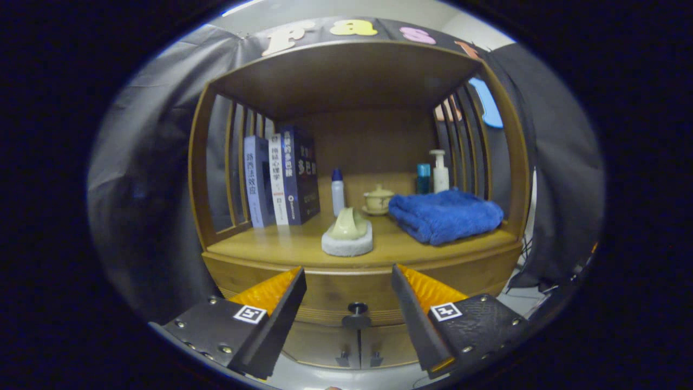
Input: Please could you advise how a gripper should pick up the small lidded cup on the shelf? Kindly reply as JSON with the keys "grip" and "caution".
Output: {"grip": "Hold the body of the cup gently from both sides and keep it upright", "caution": "Avoid lifting it by the lid, which may come off, and don't squeeze hard as it may be fragile"}
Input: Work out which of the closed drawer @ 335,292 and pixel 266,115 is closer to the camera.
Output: closed drawer @ 335,292
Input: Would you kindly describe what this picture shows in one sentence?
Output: A fisheye view shows a two-jawed gripper in front of a wooden cabinet whose open shelf holds books, bottles, a small lidded cup, a pale brush-like item and a folded blue towel.
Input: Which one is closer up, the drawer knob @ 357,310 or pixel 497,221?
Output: drawer knob @ 357,310
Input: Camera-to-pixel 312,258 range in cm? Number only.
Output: 22.8
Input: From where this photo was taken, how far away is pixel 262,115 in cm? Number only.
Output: 41.8
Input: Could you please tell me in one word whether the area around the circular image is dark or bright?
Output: Dark
